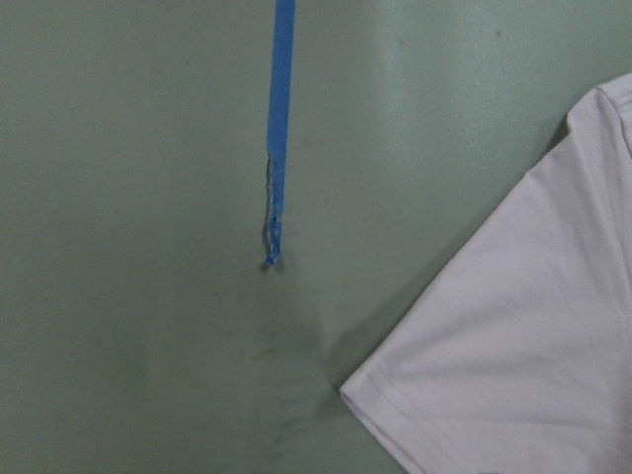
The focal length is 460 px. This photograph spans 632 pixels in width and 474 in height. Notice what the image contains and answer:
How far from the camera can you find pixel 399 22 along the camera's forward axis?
25.0cm

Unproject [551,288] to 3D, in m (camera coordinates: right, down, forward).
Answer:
(0.123, 0.026, 0.239)

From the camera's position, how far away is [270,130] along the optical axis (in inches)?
8.97

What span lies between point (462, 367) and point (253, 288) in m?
0.109

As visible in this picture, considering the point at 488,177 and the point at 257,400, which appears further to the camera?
the point at 488,177

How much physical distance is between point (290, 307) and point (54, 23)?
177mm

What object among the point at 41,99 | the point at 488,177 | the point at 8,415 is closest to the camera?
the point at 8,415

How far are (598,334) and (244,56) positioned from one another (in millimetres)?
232

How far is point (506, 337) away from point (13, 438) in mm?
226

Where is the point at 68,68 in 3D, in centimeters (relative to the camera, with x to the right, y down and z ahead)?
(-11.7, -8.1, 21.6)

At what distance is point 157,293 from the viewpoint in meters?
0.207

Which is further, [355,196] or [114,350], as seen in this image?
[355,196]

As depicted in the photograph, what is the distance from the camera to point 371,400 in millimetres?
214

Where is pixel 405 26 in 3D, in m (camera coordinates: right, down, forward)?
(0.048, -0.116, 0.250)

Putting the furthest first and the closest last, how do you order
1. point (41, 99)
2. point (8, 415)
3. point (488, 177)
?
1. point (488, 177)
2. point (41, 99)
3. point (8, 415)

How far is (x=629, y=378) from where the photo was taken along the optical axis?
237mm

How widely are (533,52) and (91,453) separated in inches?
11.90

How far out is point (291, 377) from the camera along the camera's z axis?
21.0 cm

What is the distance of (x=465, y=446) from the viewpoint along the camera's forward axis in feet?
0.714

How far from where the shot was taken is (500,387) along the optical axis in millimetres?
226

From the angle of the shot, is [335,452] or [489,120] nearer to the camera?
[335,452]

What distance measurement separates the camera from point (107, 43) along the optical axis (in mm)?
221

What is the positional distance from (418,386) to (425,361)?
12mm
